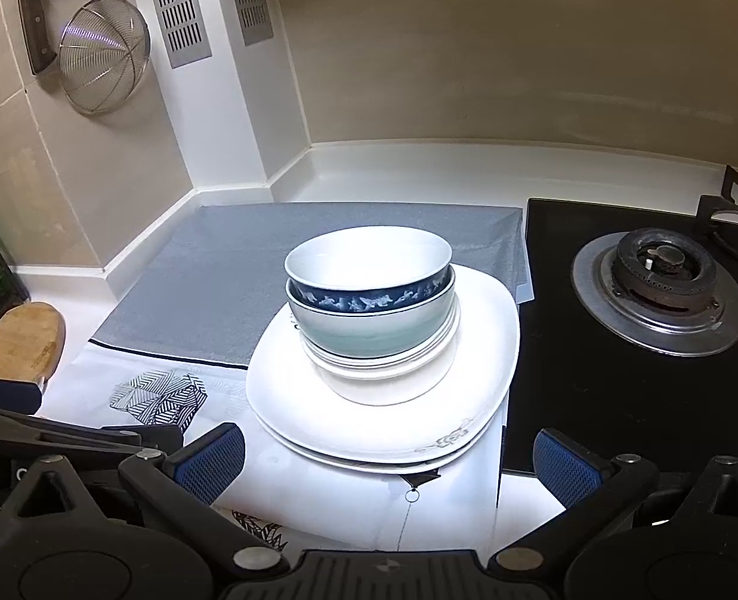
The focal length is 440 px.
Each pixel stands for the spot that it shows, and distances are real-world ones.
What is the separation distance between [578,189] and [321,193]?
41.2 centimetres

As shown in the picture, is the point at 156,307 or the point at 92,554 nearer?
the point at 92,554

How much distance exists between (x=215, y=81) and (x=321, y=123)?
217 millimetres

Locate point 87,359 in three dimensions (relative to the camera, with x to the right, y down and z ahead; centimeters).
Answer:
(-36.2, 6.8, 49.0)

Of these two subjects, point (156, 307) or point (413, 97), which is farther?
point (413, 97)

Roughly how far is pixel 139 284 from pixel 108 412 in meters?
0.225

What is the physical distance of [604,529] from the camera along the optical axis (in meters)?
0.063

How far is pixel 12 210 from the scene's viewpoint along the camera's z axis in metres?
0.544

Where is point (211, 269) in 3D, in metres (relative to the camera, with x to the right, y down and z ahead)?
(-0.213, -0.043, 0.582)

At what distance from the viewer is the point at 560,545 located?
0.191ft

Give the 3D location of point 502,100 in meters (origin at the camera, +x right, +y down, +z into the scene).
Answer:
(0.203, -0.315, 0.631)

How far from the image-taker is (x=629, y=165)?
1.980 feet

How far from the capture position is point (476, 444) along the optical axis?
329 mm

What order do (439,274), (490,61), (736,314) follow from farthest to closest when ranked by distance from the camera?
1. (490,61)
2. (736,314)
3. (439,274)

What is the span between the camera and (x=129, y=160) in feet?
1.871

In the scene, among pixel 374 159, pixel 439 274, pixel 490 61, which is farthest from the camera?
pixel 374 159

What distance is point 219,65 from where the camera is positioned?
1.843 feet

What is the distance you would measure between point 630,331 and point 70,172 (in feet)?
2.246

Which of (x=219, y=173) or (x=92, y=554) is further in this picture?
(x=219, y=173)

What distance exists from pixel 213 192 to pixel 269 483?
0.523 metres

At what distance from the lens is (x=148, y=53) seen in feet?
1.685

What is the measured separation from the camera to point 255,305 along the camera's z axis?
515 mm

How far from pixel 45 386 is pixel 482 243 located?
1.954 feet
